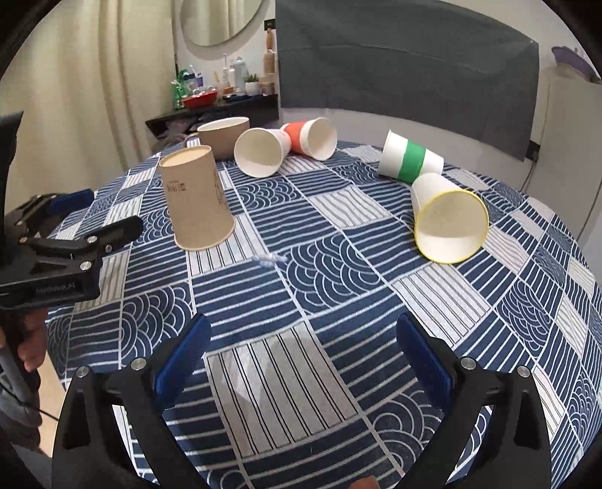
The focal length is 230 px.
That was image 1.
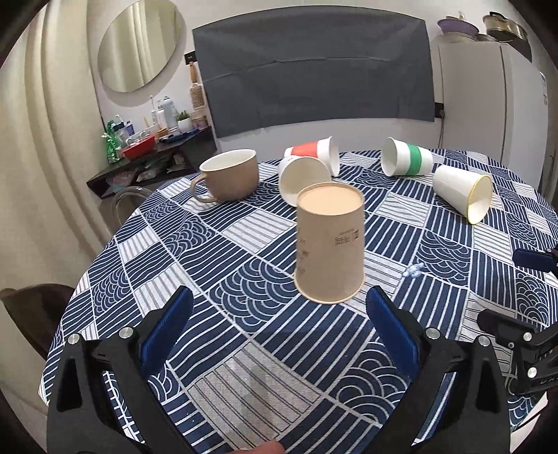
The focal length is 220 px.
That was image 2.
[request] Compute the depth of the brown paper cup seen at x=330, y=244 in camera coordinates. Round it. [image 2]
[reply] Its depth is about 15 centimetres.
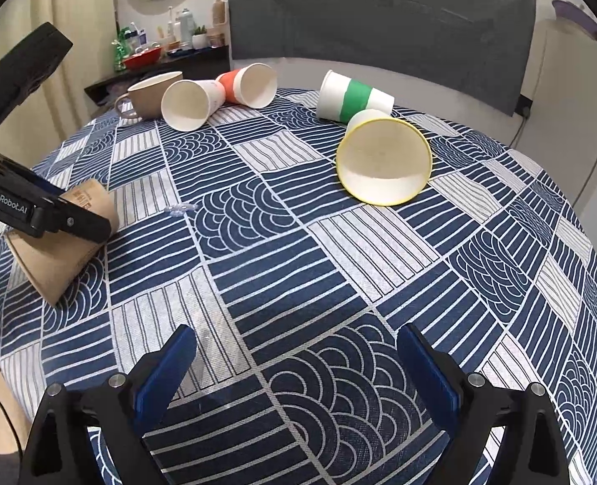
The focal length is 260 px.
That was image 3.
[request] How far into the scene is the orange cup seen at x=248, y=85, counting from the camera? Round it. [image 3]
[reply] Its depth is about 33 centimetres.
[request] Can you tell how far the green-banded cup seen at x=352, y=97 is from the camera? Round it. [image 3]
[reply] Somewhere near 28 centimetres.
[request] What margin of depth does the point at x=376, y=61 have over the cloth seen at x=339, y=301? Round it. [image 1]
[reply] I'd say 48 centimetres.
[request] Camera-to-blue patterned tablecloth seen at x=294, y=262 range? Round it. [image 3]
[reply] 16 centimetres from the camera.
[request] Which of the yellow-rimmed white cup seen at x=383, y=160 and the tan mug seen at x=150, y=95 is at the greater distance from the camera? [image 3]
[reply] Probably the tan mug.
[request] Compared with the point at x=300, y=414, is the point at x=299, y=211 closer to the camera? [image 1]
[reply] No.
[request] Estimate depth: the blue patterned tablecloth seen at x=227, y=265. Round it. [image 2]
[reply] It's about 24 centimetres away.
